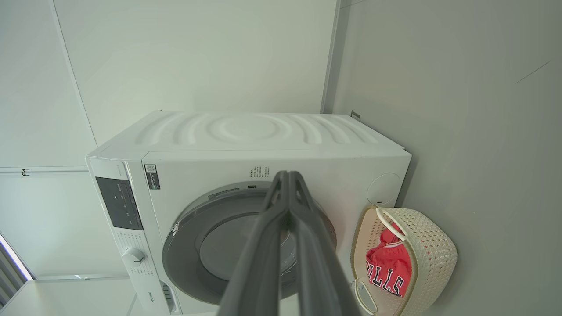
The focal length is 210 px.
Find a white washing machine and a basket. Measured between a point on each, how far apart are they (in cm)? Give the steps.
White washing machine: at (184, 170), depth ≈ 51.0 cm
Basket: at (428, 244), depth ≈ 43.5 cm
Offset in the image plane ≈ 55.5 cm
Depth offset = 51.0 − 43.5 = 7.5 cm
Straight-line distance = √(offset in the image plane² + depth offset²) = √(55.5² + 7.5²) = 56.0 cm
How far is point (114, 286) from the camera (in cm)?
135.1
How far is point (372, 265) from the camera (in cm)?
58.4
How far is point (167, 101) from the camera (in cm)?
101.4
